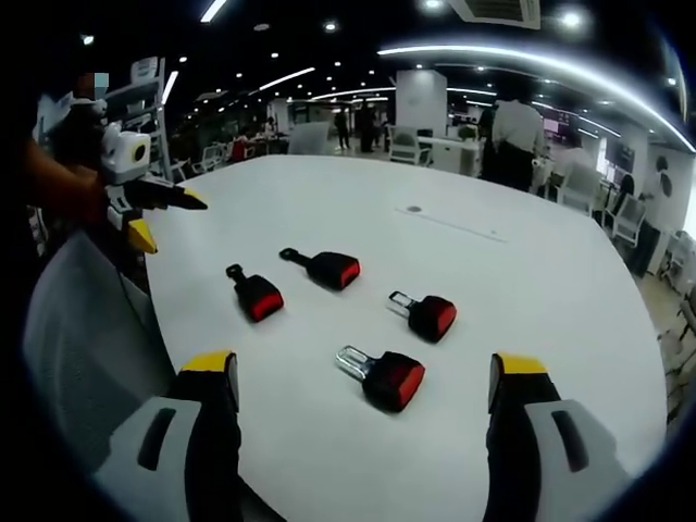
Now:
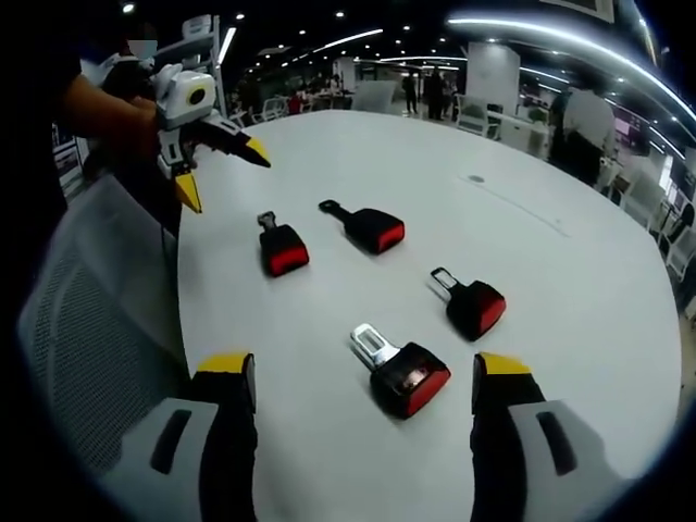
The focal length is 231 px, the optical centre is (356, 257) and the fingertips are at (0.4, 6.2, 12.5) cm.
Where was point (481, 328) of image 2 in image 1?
[439, 332]
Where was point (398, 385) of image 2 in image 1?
[388, 385]
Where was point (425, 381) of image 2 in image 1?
[408, 378]
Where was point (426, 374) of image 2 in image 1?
[408, 373]
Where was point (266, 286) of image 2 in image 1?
[251, 330]
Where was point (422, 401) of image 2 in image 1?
[409, 394]
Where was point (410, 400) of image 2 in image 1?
[401, 395]
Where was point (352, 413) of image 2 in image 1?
[350, 418]
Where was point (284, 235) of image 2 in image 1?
[257, 284]
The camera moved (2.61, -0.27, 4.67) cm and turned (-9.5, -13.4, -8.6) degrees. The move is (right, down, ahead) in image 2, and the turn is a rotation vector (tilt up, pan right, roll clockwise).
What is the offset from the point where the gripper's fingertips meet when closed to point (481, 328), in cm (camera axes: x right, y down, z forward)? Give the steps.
In image 1: (439, 332)
Lens distortion: too large to triangulate
Estimated depth ≈ 18.3 cm
Right of the camera ≈ 11.5 cm
Down from the camera ≈ 6.6 cm
Offset = (right, down, depth) − fingertips = (11.5, 6.6, 18.3) − (0.4, 6.2, 12.5) = (11.1, 0.4, 5.8) cm
If I closed now, would that point be between the fingertips? no
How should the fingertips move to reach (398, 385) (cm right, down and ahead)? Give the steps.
In image 1: (388, 385)
Lens distortion: large, but it has little effect on this depth
Without the rotation = (388, 385) rotated by (9.5, 13.4, 8.6) degrees = (424, 351)
Shift in y = 351 − 385 = -34 px
Pixels from centre = 351 − 257 = 94 px
Depth = (focal length × move down − pixels from centre × move ahead) / shift = (231 × (-0.27) − 94 × 4.67) / (-34) = (-62.37 − 438.98) / (-34) = -501.35 / (-34) = 14.7 cm
Right of the camera ≈ 3.1 cm
Down from the camera ≈ 9.2 cm
Offset = (right, down, depth) − fingertips = (3.1, 9.2, 14.7) − (0.4, 6.2, 12.5) = (2.7, 3.0, 2.2) cm
If I closed now, would that point be between the fingertips? no
